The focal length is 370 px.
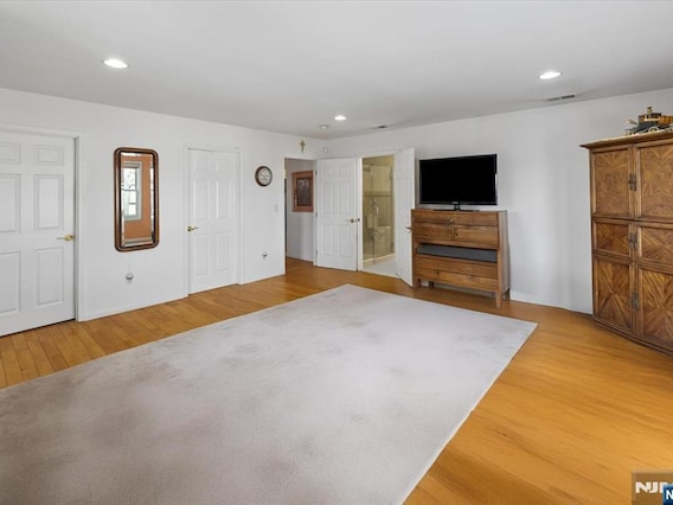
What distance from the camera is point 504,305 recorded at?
15.2 feet

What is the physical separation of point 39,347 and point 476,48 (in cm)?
443

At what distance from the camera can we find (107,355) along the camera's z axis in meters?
3.13

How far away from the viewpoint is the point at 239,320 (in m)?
4.02

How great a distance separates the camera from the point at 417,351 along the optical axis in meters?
3.19

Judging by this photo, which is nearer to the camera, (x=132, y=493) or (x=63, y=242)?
(x=132, y=493)

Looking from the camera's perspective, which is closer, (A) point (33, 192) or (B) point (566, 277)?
(A) point (33, 192)

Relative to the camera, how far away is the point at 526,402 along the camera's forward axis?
2410 millimetres

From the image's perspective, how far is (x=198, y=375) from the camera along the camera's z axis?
275 cm

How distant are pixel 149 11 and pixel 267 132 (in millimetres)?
3877

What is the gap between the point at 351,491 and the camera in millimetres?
1639

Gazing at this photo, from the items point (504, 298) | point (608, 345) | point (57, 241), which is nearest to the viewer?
point (608, 345)

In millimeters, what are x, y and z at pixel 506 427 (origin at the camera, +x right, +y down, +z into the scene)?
(975, 1004, 2150)

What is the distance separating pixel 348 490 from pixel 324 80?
313 cm

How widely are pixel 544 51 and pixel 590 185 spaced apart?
5.36 feet

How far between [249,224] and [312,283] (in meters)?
1.38

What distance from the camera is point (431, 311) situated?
434cm

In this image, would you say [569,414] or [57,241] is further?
[57,241]

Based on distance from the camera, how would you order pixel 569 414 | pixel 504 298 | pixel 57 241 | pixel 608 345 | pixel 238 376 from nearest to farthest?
pixel 569 414 < pixel 238 376 < pixel 608 345 < pixel 57 241 < pixel 504 298

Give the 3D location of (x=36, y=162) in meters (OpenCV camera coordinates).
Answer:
(-3.08, -0.92, 3.72)

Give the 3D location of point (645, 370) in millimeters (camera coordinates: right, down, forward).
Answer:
(2322, 888, 2844)

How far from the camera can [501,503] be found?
1601 millimetres

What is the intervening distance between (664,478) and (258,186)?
5.45 metres
